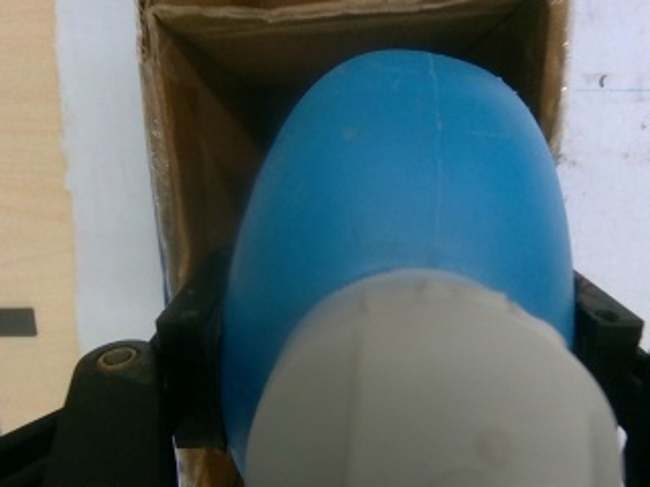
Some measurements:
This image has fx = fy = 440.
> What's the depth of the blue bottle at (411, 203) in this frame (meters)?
0.079
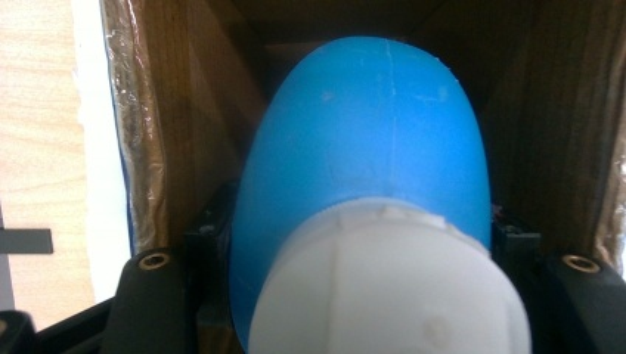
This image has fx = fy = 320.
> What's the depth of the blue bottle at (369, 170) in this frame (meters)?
0.077
